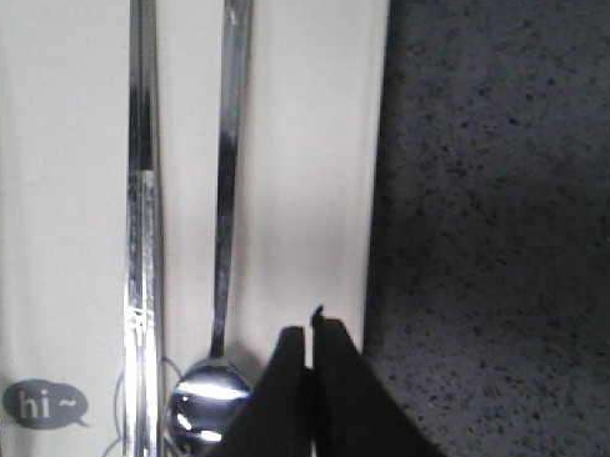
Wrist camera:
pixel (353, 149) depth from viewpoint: 21 cm.
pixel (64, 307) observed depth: 22 cm.
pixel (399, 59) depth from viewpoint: 21 cm.
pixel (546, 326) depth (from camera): 21 cm.
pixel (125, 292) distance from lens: 22 cm.
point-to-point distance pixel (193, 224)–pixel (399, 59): 9 cm.
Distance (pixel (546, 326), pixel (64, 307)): 17 cm.
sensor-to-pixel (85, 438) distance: 23 cm.
